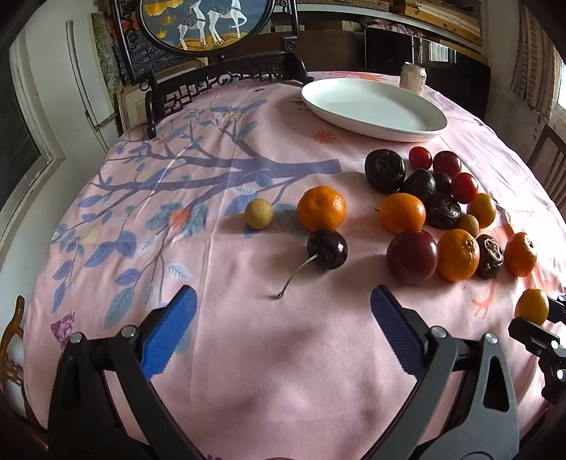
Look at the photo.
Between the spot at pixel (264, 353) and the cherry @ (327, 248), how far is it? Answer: 3.2 in
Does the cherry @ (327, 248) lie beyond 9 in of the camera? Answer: no
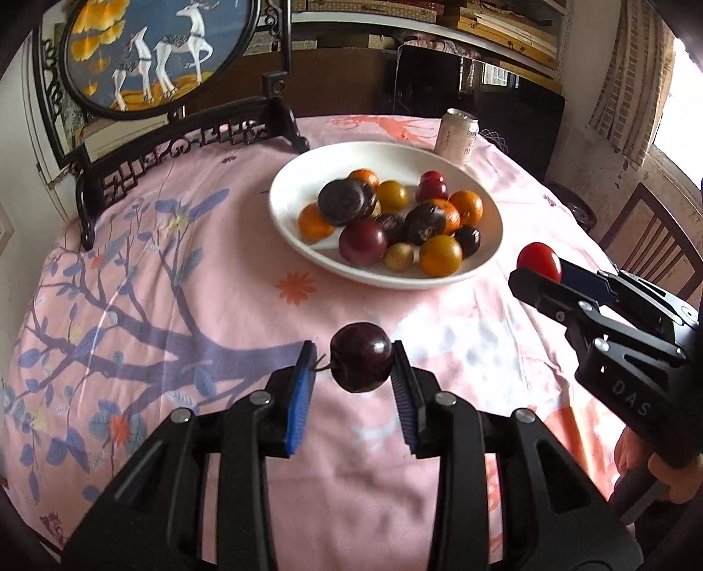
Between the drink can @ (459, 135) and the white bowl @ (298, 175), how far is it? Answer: 10.5 in
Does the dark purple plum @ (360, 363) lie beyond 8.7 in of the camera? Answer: no
